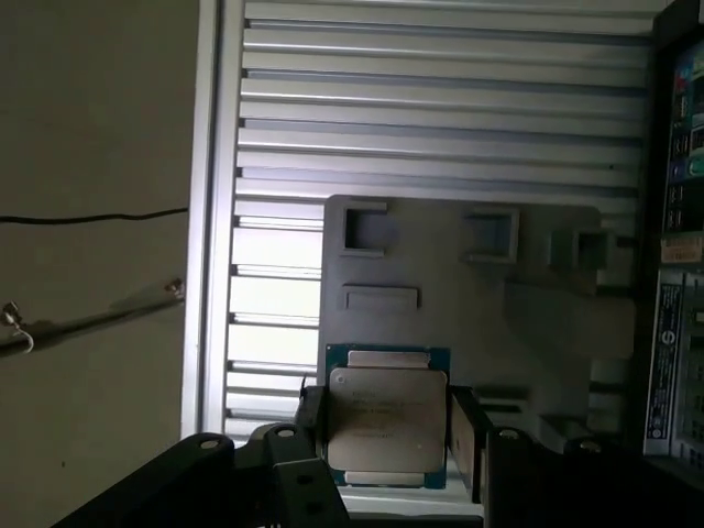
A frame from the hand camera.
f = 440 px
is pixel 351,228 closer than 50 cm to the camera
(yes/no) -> Yes
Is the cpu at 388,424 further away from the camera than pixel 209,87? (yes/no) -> No
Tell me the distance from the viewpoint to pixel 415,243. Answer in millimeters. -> Roughly 342 mm
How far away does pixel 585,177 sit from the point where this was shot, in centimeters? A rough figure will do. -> Roughly 34 cm
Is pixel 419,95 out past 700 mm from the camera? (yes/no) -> No
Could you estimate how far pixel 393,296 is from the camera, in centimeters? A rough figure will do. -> Roughly 33 cm
